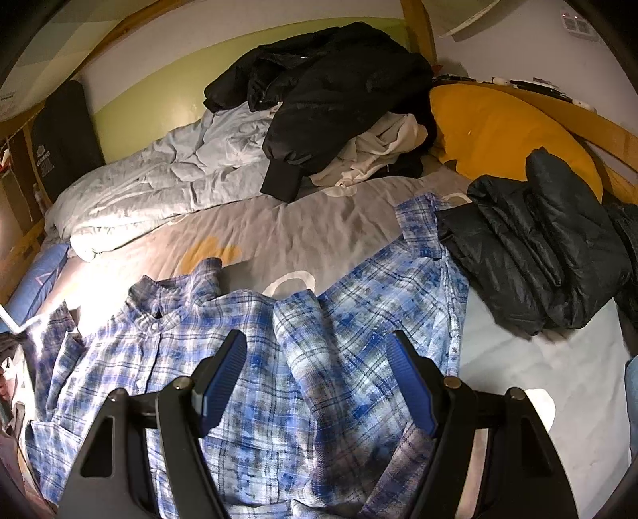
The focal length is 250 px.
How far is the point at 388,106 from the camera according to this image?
1.622ft

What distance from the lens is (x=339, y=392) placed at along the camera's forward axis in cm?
17.4

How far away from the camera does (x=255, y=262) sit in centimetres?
37.1

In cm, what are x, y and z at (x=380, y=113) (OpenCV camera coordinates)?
(15.5, -38.2, 49.9)

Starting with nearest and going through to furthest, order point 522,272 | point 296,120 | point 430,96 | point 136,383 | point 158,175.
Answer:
point 522,272, point 136,383, point 296,120, point 430,96, point 158,175

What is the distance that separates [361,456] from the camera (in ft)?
0.45

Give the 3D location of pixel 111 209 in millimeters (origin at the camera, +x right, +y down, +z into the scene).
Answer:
(-671, -196, 569)

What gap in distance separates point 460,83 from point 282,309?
0.70 m

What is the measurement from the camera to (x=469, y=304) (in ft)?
0.74

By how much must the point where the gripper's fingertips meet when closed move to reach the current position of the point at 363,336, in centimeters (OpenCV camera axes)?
(4.3, 2.8, 9.9)

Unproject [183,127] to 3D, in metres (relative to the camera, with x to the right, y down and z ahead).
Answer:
(-0.509, -0.541, 0.716)

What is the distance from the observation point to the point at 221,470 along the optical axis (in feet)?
0.45

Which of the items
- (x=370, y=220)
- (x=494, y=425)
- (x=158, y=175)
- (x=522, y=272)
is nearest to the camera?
(x=494, y=425)

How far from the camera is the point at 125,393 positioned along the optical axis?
6.0 cm

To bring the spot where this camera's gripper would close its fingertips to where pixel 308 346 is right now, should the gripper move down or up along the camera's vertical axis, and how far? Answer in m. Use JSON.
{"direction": "down", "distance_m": 0.025}

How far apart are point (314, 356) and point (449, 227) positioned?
18.3 cm

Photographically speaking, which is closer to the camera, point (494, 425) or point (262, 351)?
point (494, 425)

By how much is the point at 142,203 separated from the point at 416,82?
87.0 cm

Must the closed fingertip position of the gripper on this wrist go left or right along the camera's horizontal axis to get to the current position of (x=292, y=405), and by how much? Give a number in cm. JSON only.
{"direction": "left", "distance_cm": 2.2}

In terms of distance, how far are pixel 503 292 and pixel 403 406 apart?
0.417 feet

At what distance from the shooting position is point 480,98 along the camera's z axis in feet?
1.16

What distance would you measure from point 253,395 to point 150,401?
143mm

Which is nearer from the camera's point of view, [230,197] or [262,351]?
[262,351]

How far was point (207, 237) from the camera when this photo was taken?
0.47 meters

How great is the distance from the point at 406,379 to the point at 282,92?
0.70 metres

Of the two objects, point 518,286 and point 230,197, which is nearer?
point 518,286

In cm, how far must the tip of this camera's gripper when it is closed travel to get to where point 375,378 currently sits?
8.8
